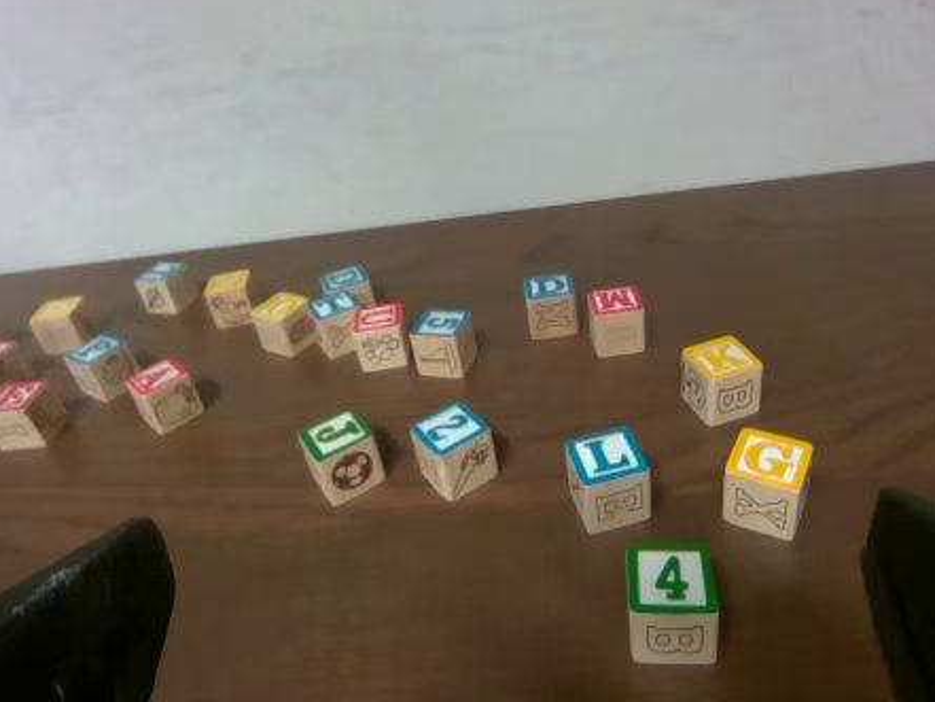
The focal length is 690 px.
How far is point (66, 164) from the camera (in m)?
0.603
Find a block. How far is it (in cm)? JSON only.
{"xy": [772, 457], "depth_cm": 28.8}
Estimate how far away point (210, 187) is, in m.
0.615
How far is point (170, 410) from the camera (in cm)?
40.4
